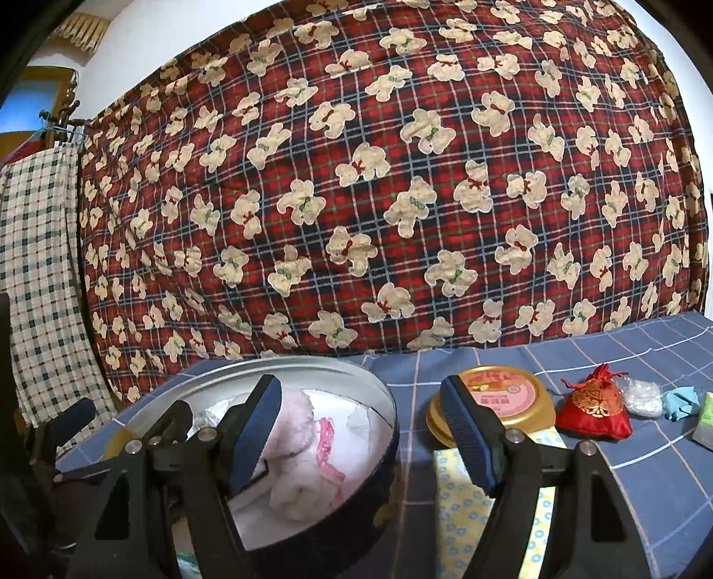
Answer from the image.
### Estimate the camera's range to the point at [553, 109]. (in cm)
29 cm.

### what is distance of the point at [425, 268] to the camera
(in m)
0.38 m.

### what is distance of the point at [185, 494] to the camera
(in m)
0.04 m.

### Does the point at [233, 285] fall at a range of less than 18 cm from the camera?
No.

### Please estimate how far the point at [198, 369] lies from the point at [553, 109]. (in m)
0.80 m.

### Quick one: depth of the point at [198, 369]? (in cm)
47 cm.

